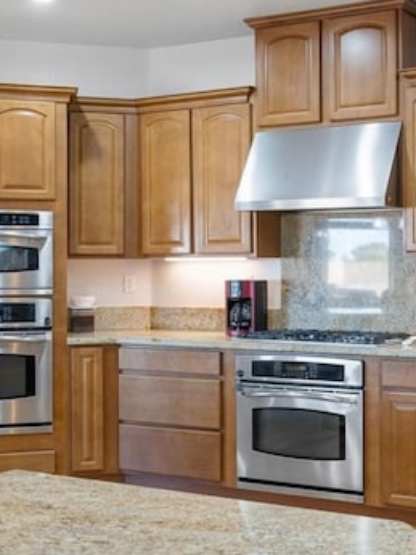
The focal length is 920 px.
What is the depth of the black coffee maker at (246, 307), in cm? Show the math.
Endpoints: (246, 279), (246, 335)
Real size: about 32.0 cm
Size in pixels = 335 - 279 = 56 px
Distance from the camera = focal length * real size / size in pixels = 920 * 32.0 / 56 = 525.7 cm
